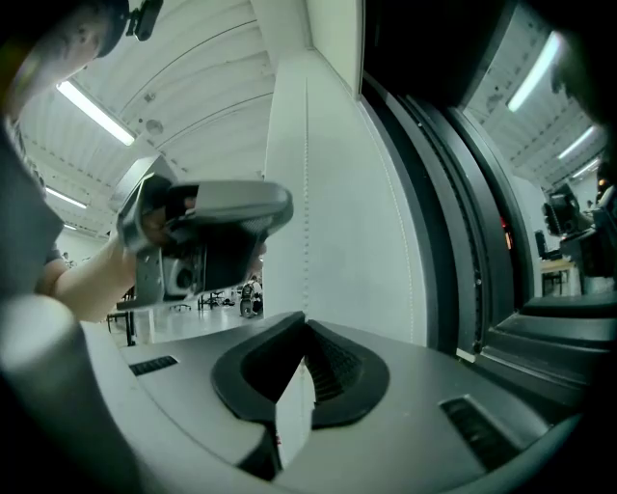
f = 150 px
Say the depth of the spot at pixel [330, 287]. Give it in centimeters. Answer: Close to 20.3 cm.
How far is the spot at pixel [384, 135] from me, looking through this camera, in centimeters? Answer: Maybe 22.8 cm.
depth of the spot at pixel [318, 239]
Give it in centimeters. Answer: Estimated at 21.8 cm.
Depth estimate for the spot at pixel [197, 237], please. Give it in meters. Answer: About 0.115 m from the camera.
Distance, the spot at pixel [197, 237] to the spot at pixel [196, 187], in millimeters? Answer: Roughly 45 mm in a straight line.
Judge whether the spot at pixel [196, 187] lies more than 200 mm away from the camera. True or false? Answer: false
